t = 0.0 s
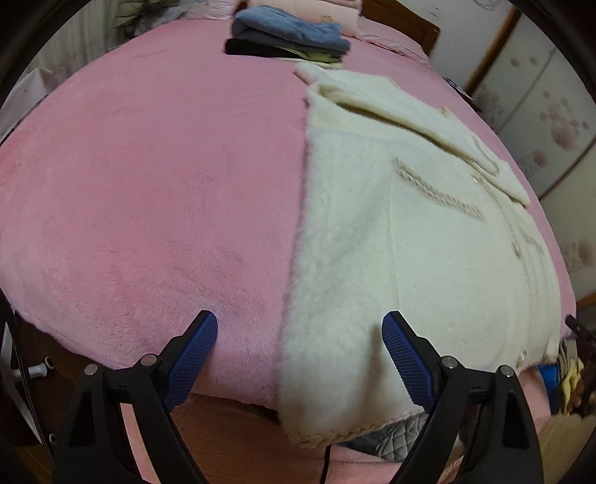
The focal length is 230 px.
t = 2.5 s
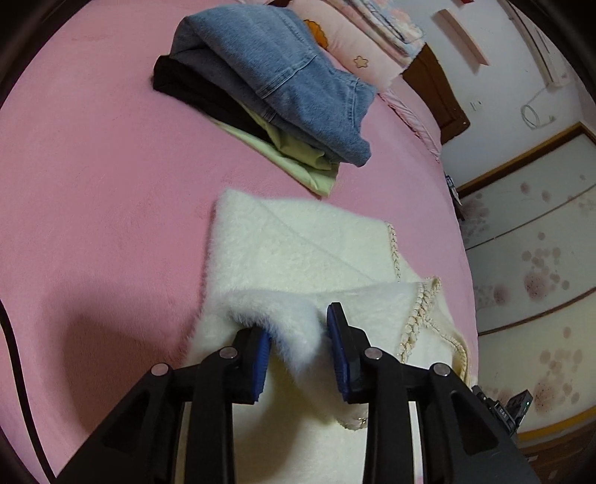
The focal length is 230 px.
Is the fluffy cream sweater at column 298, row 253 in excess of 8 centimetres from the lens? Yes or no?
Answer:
yes
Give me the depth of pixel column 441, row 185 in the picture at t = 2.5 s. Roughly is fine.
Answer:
~98 centimetres
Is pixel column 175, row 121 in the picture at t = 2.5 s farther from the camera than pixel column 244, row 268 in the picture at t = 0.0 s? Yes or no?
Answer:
yes
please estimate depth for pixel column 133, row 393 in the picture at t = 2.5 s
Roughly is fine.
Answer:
~5 centimetres
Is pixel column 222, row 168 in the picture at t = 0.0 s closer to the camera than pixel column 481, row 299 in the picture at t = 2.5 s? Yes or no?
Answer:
yes
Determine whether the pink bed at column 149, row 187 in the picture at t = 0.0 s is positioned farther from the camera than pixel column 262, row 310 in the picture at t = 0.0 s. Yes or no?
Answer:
yes
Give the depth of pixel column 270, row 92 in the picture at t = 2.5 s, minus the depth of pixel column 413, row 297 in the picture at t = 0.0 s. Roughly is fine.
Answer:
5 centimetres
